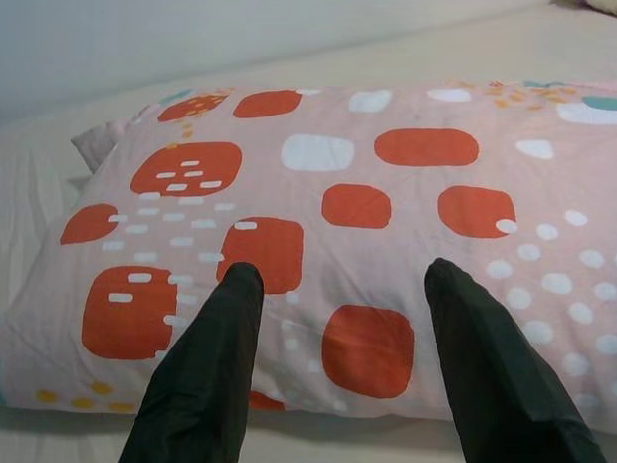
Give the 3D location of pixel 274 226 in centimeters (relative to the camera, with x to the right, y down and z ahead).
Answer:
(-2.3, -0.3, 26.6)

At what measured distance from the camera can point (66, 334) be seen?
272 millimetres

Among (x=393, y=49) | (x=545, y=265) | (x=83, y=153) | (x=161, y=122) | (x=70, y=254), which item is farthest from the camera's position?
(x=393, y=49)

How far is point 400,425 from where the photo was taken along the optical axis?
11.45 inches

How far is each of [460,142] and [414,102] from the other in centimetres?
6.4

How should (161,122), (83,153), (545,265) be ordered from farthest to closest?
(83,153) > (161,122) > (545,265)

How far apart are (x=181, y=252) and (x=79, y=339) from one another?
9.0 centimetres

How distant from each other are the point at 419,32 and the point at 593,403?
852mm

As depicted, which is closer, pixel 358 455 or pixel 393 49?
pixel 358 455

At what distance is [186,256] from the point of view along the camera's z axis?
26.8 centimetres

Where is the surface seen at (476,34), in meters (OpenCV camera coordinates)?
(0.360, -0.424, 0.861)

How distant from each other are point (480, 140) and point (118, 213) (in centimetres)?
27.3

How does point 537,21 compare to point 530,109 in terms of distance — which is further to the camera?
point 537,21

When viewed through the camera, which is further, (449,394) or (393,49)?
(393,49)

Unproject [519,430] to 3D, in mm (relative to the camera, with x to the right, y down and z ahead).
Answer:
(32, 30, 60)

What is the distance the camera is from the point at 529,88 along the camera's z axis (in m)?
0.367

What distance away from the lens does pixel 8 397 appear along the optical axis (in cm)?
28.5

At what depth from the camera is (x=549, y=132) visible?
11.92 inches

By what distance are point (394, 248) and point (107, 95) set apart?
0.698 meters

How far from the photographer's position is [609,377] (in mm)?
220

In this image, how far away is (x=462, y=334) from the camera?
0.261ft

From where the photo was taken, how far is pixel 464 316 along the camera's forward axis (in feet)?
0.263

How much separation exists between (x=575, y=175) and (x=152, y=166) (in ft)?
1.020
